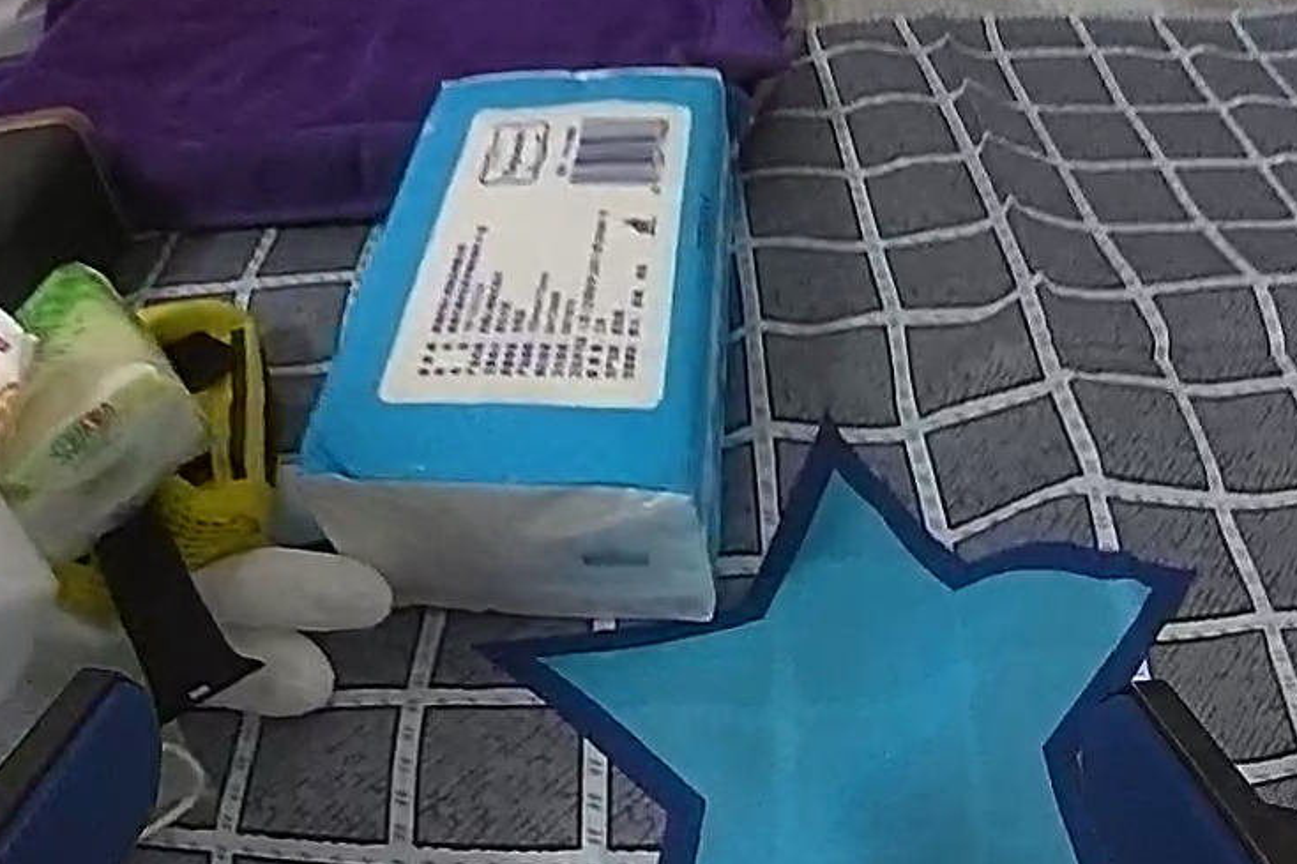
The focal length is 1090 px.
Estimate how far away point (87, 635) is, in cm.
23.7
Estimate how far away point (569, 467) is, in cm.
22.6
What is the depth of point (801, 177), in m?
0.38
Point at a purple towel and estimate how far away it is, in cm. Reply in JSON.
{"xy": [251, 73], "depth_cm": 46.5}
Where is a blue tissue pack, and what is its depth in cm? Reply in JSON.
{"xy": [516, 416], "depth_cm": 23.6}
